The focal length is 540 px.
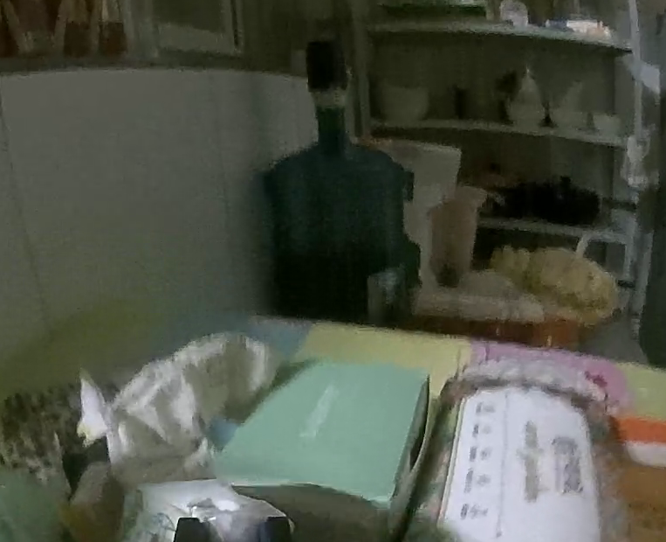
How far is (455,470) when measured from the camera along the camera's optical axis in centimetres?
18.0

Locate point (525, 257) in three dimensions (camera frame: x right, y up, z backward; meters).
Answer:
(0.517, 0.055, -1.382)

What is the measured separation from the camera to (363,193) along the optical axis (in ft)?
3.165

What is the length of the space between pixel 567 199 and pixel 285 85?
118.6cm

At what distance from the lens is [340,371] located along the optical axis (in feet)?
0.757

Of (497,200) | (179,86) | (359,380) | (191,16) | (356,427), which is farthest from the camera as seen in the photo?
(497,200)

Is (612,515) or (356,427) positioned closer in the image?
(612,515)

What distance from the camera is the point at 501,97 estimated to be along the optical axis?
185.5 centimetres

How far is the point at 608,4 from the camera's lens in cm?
173.5

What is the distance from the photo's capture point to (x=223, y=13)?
42.59 inches

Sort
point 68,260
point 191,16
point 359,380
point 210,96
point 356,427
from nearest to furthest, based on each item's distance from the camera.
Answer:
point 356,427 → point 359,380 → point 68,260 → point 210,96 → point 191,16

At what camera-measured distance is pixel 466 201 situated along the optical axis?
4.491 ft

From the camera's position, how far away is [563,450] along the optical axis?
0.608ft

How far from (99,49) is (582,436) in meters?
0.581

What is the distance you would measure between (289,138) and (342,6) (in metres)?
1.031

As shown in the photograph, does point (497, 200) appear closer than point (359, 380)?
No

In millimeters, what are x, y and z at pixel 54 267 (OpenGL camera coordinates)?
(-269, 13, -477)

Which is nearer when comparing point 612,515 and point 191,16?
point 612,515

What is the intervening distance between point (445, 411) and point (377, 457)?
0.201ft

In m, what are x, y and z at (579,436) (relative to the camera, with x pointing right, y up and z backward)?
(0.103, -0.061, -0.196)

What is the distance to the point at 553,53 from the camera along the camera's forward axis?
186.2 centimetres

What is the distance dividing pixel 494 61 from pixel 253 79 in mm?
1313

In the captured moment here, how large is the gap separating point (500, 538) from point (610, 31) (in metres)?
2.029
